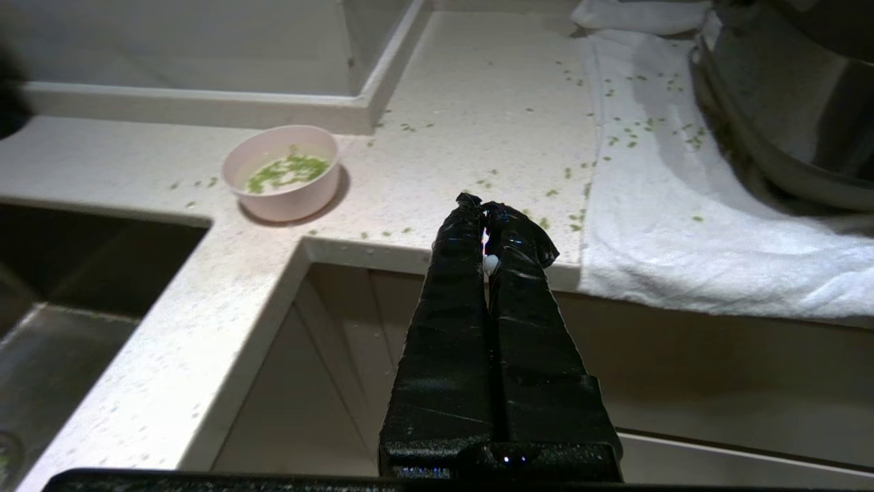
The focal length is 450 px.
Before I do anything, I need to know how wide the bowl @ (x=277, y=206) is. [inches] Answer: Maybe 4.7 in.
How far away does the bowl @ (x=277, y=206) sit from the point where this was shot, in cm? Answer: Approximately 42.8 cm.
